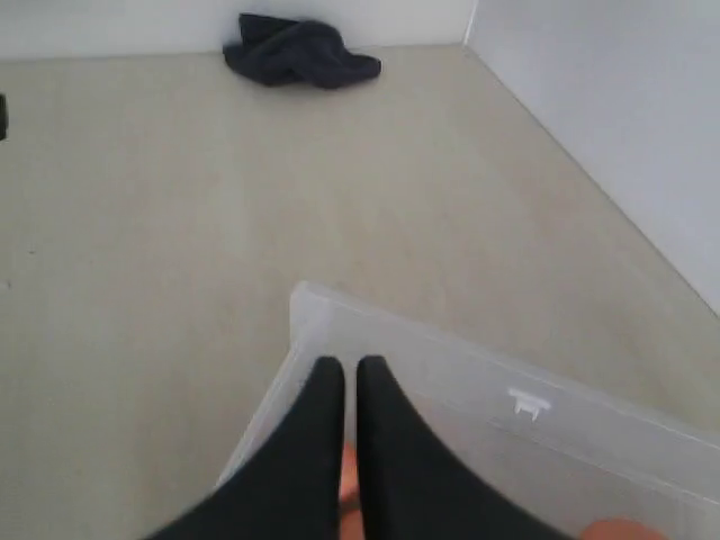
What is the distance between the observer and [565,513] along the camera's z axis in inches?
14.59

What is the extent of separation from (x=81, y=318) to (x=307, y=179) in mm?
267

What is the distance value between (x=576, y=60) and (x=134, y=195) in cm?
51.6

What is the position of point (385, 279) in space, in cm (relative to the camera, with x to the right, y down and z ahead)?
(2.5, 3.1, 50.7)

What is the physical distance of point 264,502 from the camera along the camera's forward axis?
0.221ft

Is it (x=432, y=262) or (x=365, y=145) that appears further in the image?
(x=365, y=145)

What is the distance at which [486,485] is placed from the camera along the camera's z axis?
0.236 ft

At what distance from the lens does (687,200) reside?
0.531m

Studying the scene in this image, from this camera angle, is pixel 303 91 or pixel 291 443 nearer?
pixel 291 443

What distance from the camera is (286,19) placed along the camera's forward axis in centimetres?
79.5

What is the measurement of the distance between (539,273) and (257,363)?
284mm

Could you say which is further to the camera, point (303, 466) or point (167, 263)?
point (167, 263)

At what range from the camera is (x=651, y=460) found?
1.212 ft

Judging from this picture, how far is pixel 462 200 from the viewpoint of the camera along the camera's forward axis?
0.610m

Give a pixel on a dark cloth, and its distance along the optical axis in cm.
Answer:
(298, 51), 75.0 cm

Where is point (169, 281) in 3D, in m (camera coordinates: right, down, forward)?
(-0.162, 0.031, 0.477)

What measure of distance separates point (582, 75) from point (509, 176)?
142 mm

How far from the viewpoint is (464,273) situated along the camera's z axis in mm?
526
